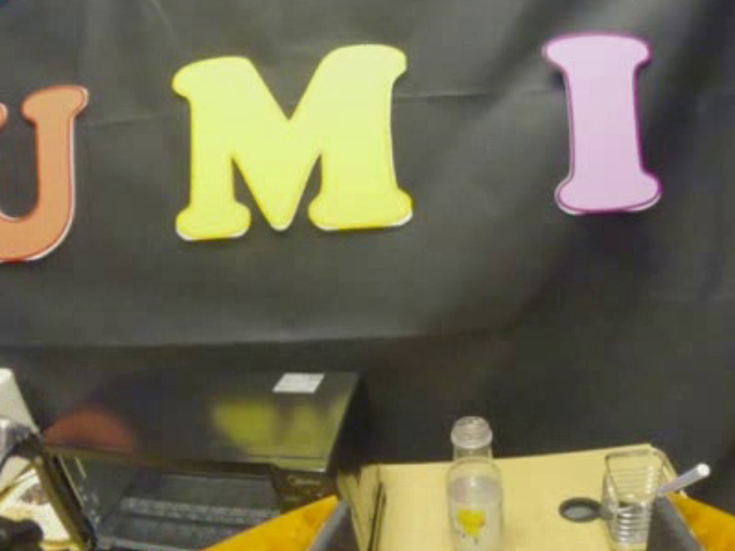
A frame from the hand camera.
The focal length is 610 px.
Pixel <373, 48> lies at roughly 32 in from the camera.
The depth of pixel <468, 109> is 32 in.
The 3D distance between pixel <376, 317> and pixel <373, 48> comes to 18 in.
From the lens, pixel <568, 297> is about 33 in away.
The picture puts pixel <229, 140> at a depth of 33 in.
